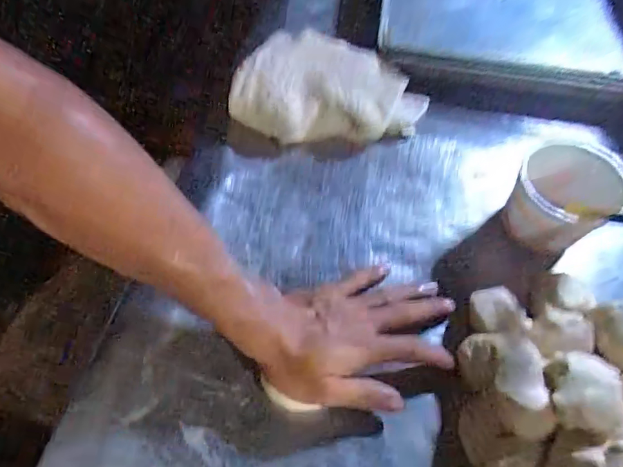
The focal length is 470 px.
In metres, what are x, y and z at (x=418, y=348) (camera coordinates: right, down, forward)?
(0.088, 0.095, 0.393)

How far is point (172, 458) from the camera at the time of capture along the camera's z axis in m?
0.358

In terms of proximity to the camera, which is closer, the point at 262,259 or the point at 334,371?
the point at 334,371

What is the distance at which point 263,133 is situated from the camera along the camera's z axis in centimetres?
54.1

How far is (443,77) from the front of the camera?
0.567m

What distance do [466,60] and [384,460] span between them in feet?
1.473

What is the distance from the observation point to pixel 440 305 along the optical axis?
0.431 metres

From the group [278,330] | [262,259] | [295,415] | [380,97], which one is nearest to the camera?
[278,330]

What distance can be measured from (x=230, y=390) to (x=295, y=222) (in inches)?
7.19

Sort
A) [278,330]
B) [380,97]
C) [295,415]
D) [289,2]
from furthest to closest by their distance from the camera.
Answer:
[289,2] > [380,97] > [295,415] > [278,330]

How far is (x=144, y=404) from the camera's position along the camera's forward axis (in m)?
0.373

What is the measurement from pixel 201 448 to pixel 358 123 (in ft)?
1.220

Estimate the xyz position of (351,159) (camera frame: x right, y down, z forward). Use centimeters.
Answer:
(4.4, -8.5, 53.6)

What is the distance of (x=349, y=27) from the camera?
30.00 inches

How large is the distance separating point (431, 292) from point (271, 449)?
0.200 metres

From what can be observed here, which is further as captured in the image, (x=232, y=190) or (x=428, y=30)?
(x=428, y=30)

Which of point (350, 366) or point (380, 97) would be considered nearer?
point (350, 366)

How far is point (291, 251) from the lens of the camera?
0.473 metres

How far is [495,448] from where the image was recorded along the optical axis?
361mm

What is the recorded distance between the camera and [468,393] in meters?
0.392

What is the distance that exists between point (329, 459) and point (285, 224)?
0.227m

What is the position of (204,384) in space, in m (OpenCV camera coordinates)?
(-0.091, 0.128, 0.390)

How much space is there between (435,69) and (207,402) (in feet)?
1.467
